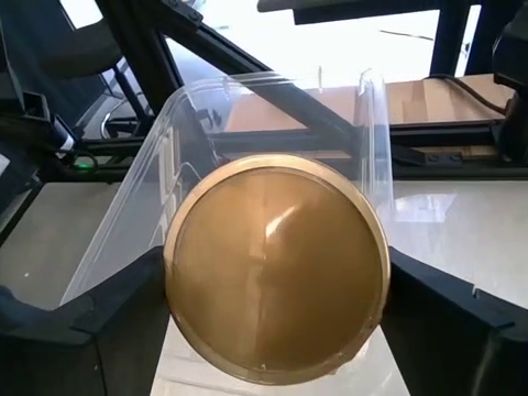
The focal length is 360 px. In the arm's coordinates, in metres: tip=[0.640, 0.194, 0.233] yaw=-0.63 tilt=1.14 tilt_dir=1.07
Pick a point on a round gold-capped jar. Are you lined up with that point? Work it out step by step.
Round gold-capped jar: at (277, 285)
Going straight down, the gripper lands at: (273, 259)
Offset right in the picture ~ 0.002 m
Offset up in the picture ~ -0.015 m
Picture right, in the arm's axes = (cos(yaw), sin(yaw)) = (cos(-0.63), sin(-0.63)) = (0.808, -0.589)
Picture up, in the arm's axes = (-sin(yaw), cos(yaw)) = (0.589, 0.808)
Move = offset right * picture right + offset up * picture up = 0.002 * (0.808, -0.589) + (-0.015) * (0.589, 0.808) = (-0.007, -0.013) m
New position = tip + move = (0.640, 0.194) + (-0.007, -0.013) = (0.633, 0.181) m
Distance to move = sqrt((-0.007)**2 + (-0.013)**2) = 0.015 m
Lined up (within 0.02 m)? 0.015 < 0.02, so yes
